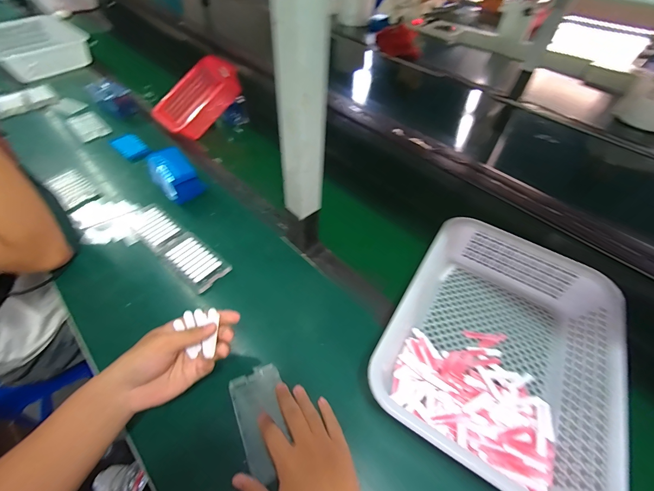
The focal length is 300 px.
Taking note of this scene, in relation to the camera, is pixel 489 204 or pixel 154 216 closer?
pixel 154 216

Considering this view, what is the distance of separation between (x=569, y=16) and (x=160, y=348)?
245.7cm

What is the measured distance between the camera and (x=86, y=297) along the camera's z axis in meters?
0.517

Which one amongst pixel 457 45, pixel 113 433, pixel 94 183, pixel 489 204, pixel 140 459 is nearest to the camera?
pixel 113 433

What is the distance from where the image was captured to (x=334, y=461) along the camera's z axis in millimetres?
328

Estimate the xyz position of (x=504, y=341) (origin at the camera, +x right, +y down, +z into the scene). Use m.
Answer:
(0.277, 0.150, 0.472)

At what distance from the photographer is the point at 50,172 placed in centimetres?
67.1

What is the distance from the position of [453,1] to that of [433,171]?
1690 mm

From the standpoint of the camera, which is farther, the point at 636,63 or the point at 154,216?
the point at 636,63

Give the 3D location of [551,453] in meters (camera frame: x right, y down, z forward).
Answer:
(0.273, 0.252, 0.368)

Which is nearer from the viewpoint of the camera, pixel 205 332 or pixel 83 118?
pixel 205 332

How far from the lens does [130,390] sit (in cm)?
33.4

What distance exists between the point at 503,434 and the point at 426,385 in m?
0.102

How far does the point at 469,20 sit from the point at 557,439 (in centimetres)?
197.9

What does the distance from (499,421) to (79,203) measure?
836 mm

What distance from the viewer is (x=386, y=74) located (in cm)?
211.4

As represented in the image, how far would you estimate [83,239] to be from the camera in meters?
0.568

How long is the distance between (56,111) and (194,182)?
59.4 centimetres

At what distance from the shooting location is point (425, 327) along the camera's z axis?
1.579 feet

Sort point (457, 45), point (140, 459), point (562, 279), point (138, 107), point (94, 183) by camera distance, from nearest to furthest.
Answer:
point (140, 459)
point (562, 279)
point (94, 183)
point (138, 107)
point (457, 45)

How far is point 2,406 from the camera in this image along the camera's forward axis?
63.3 centimetres

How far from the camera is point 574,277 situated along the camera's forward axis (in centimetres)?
48.4

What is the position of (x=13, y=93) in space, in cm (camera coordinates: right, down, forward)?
(-91.7, -44.3, 88.4)
